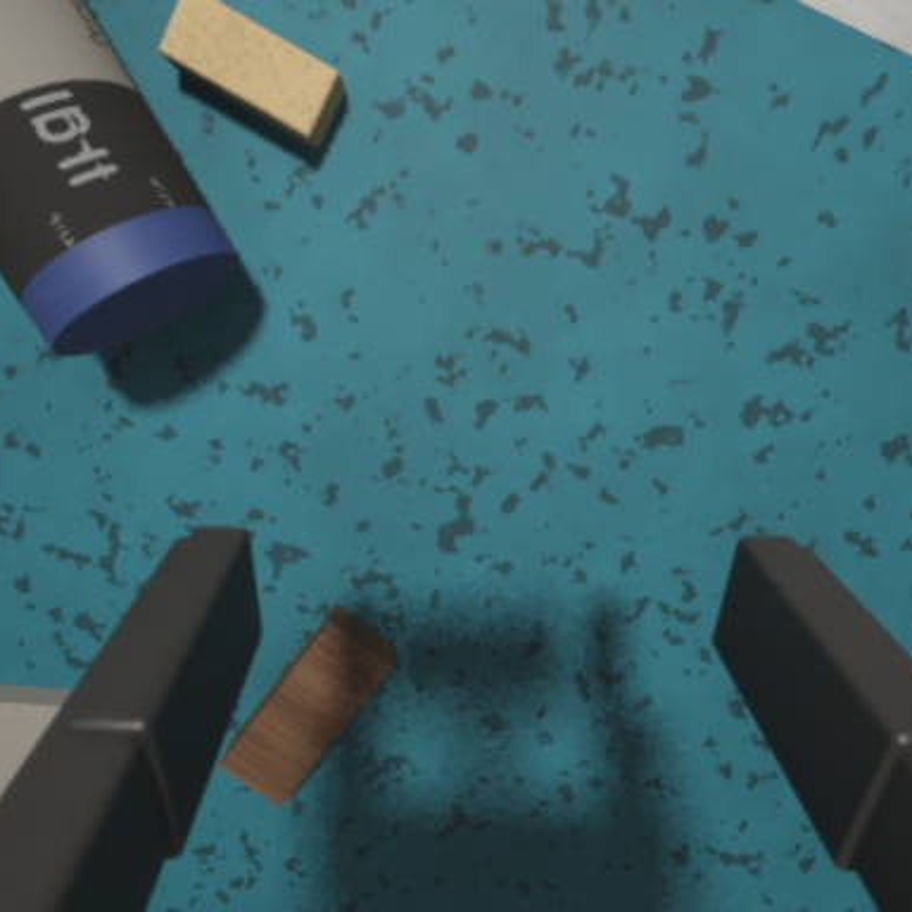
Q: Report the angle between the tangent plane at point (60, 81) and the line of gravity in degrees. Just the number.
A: 48
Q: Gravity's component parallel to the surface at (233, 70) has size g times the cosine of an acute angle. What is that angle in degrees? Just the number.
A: 90
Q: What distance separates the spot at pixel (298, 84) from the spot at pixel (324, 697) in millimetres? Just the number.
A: 216
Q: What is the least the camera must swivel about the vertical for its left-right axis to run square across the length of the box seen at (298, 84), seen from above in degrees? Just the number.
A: 58
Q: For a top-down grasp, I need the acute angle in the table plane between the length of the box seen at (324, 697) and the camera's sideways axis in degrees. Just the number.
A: 53
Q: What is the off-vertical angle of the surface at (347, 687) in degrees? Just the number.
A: 90
